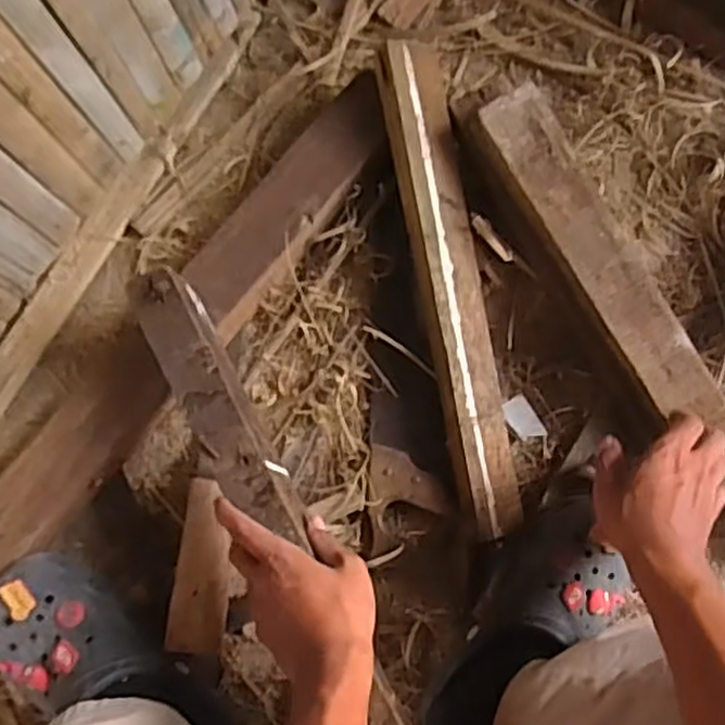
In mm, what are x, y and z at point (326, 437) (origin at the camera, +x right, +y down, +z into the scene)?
(-29, 73, 722)

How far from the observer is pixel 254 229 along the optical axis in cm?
70.9

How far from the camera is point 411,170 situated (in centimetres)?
69.2

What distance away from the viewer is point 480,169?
2.349 feet

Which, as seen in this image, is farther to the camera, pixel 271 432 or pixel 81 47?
pixel 271 432

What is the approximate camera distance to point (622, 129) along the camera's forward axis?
0.736m

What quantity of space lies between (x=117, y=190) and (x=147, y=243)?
0.057m

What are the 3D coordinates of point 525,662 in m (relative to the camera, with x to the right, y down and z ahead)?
(0.133, 0.243, 0.584)

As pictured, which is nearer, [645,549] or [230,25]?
[645,549]

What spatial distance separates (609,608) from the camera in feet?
2.042

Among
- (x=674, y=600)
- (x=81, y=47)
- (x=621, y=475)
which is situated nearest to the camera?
(x=674, y=600)

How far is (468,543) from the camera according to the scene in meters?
0.680

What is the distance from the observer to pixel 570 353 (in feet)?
2.325

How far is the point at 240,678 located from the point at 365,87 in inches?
21.32

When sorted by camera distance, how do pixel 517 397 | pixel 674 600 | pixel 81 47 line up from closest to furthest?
pixel 674 600, pixel 81 47, pixel 517 397

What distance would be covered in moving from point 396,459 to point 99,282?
315 millimetres

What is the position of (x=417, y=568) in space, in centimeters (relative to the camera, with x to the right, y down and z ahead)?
(5.2, 19.0, 68.6)

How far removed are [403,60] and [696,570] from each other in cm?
48.6

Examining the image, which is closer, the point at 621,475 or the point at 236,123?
the point at 621,475

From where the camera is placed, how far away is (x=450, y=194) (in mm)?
698

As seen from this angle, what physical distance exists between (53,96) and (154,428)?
0.891ft

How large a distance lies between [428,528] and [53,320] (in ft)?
1.273

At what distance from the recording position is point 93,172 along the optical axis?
2.417 feet
